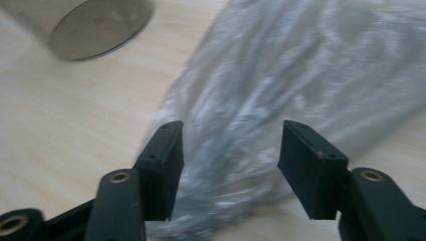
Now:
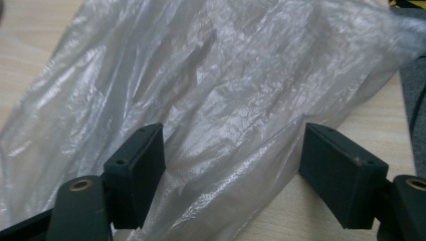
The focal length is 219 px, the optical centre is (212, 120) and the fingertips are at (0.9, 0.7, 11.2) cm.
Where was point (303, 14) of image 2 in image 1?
[399, 32]
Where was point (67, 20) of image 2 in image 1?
[209, 19]
